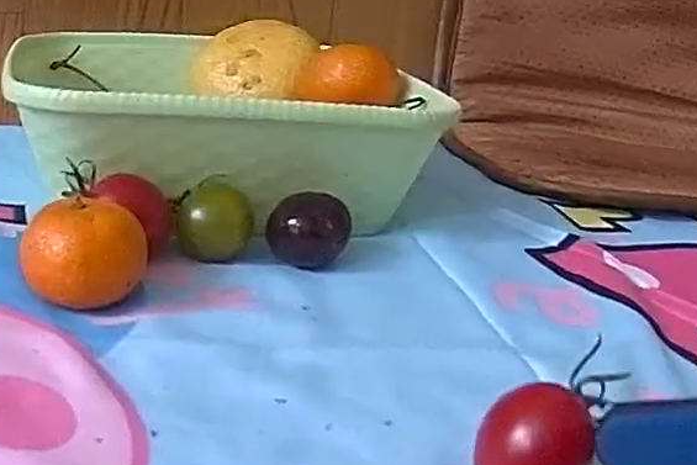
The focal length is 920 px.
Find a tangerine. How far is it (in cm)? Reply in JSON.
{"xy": [85, 248], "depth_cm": 26.3}
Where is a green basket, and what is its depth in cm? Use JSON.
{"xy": [141, 126], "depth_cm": 30.1}
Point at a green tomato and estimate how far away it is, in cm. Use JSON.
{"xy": [216, 221], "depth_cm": 30.8}
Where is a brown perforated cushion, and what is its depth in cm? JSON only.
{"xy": [661, 4], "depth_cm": 51.6}
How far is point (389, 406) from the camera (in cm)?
24.5
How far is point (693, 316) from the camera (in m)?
0.311
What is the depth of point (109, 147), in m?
0.305
